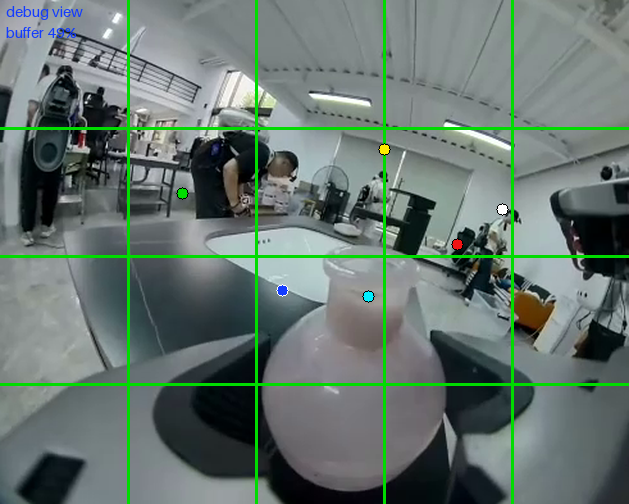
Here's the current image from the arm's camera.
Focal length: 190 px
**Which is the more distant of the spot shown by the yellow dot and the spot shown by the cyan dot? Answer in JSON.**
{"value": "spot shown by the yellow dot"}

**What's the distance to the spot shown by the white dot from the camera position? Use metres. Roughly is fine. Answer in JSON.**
{"value_m": 3.2}

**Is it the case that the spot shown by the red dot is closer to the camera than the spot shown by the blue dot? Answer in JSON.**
{"value": false}

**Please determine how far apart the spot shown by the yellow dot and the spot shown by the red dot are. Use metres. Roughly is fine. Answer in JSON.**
{"value_m": 2.9}

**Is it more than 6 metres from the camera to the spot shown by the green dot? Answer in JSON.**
{"value": false}

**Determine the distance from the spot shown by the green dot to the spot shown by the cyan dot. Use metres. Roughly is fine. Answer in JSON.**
{"value_m": 3.6}

